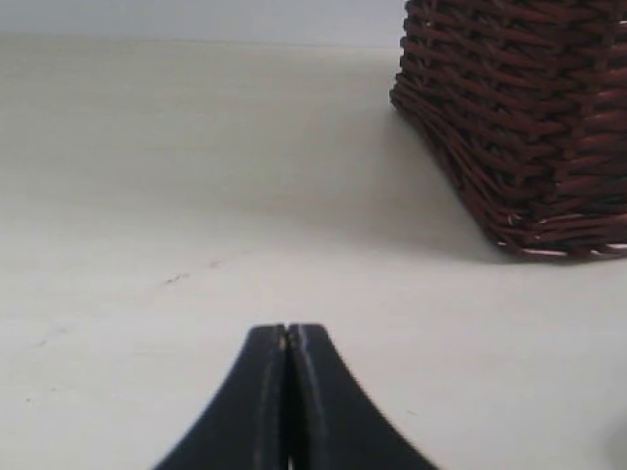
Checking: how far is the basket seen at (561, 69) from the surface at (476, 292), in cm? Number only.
13.3
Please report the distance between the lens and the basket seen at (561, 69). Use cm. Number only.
35.5
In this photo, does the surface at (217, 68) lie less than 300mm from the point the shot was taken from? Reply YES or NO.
NO.
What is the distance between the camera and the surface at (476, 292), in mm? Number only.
391
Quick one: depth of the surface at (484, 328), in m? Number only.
0.370
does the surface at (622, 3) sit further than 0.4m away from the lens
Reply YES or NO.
NO.
